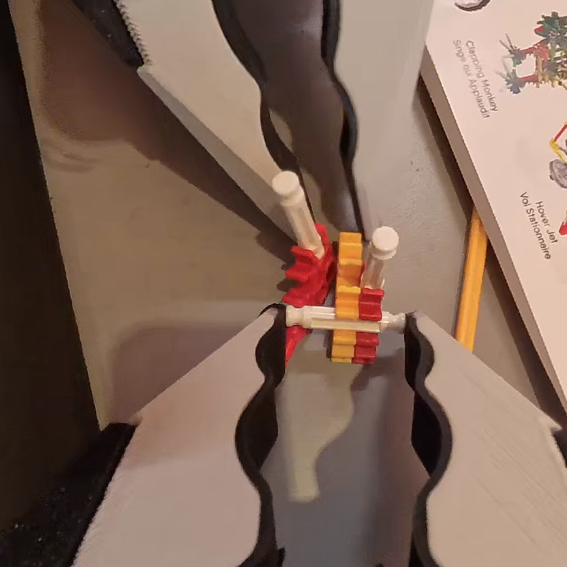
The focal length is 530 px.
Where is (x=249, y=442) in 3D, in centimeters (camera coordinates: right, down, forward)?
(-0.6, 3.0, 9.6)

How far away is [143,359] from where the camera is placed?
16.0 cm

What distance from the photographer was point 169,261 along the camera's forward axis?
0.171 meters

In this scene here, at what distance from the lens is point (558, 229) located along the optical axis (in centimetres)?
15.3

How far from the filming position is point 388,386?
15.4cm

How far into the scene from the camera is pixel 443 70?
17.3cm

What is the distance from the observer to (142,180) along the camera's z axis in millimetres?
181

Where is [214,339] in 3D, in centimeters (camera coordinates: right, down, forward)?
(-1.9, 1.8, 16.2)

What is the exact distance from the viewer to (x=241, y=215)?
17.6 cm

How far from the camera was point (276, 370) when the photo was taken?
13.2 centimetres

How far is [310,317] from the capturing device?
0.146m
